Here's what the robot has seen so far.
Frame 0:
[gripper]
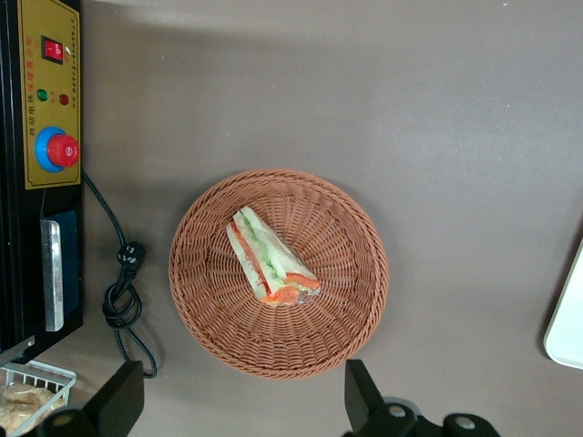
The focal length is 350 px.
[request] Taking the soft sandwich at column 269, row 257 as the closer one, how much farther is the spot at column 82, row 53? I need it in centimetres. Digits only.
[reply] 6.9
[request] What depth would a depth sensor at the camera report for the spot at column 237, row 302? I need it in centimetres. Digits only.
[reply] 51.7
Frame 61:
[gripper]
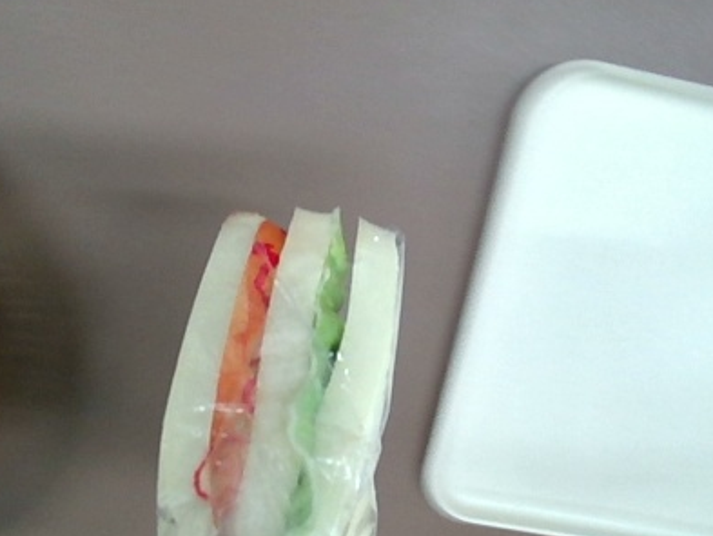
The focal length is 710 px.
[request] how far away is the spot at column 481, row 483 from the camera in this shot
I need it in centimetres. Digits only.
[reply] 41.8
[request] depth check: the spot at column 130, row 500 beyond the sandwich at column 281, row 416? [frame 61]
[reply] yes
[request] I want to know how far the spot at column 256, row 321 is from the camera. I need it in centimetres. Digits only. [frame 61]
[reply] 15.3
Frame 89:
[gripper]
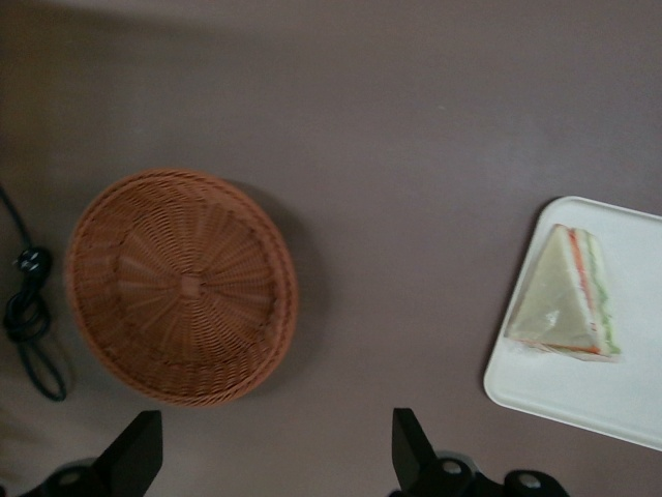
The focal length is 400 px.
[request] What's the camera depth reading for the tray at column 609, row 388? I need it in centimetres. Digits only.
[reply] 48.1
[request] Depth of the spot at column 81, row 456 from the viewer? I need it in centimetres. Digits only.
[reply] 59.7
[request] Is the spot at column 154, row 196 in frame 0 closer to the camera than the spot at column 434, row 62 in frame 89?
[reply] no
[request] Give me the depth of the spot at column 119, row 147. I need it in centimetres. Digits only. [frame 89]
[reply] 51.9
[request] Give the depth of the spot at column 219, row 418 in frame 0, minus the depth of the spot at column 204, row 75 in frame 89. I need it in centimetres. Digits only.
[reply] 8.7
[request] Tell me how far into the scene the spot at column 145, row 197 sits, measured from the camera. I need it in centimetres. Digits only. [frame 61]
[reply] 38.0
